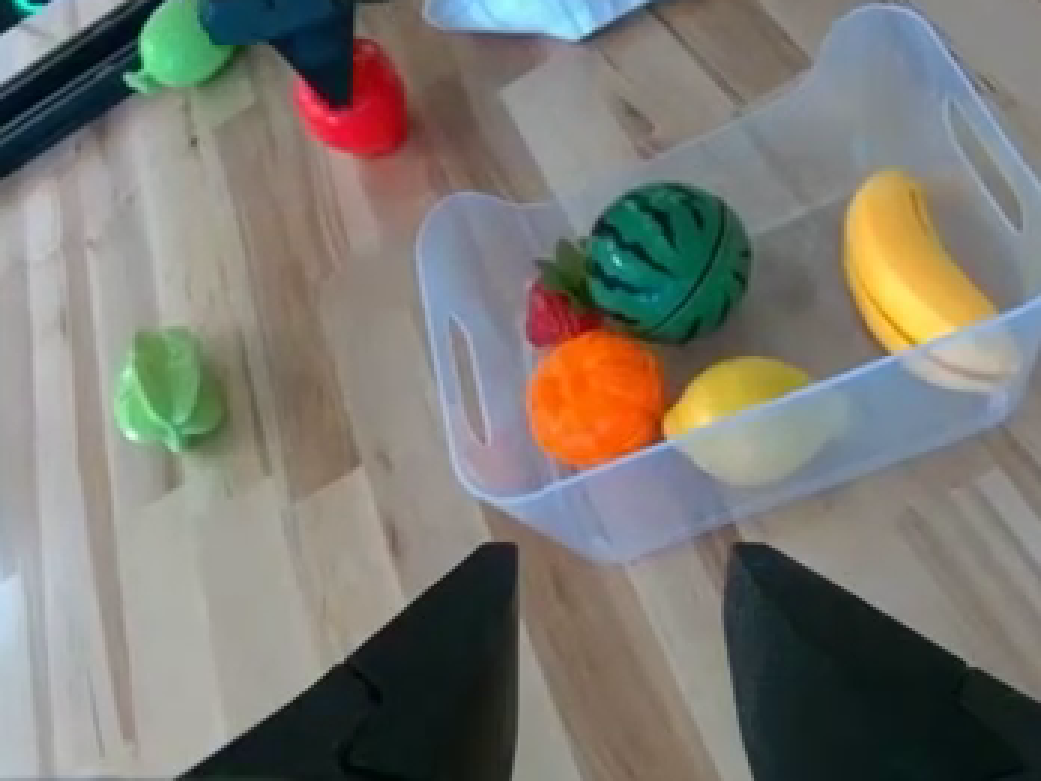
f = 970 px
Prompt: Find the yellow banana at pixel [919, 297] in the camera frame (x right, y down, z forward) and report its coordinates in cm.
Response: (12.1, -4.2, 31.8)

Prompt: What is the 3D position of the striped dark green toy watermelon relative to the camera, given as x, y, z in cm with axes x right, y down, z forward?
Response: (4.1, -6.2, 34.2)

